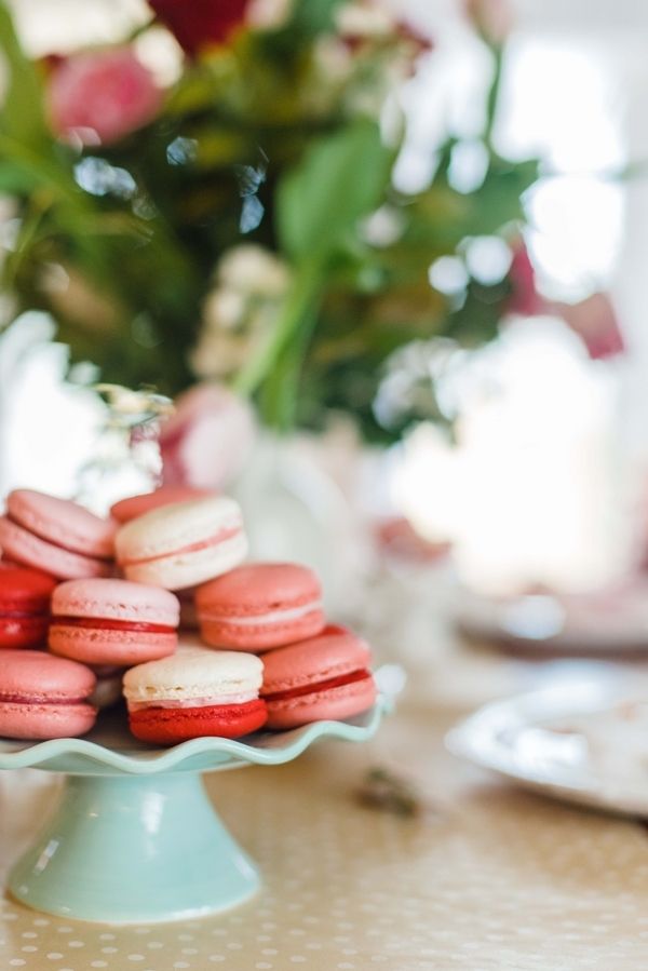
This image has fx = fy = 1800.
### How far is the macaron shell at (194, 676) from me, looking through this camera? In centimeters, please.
59.5 cm

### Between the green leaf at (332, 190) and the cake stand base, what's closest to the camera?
The cake stand base

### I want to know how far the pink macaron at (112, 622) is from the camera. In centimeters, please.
60.7 cm

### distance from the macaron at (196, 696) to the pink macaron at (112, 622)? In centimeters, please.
3.9 cm

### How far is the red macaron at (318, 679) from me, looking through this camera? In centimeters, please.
62.4 cm

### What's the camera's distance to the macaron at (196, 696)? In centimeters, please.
59.5 cm

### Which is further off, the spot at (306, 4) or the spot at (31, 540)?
The spot at (306, 4)

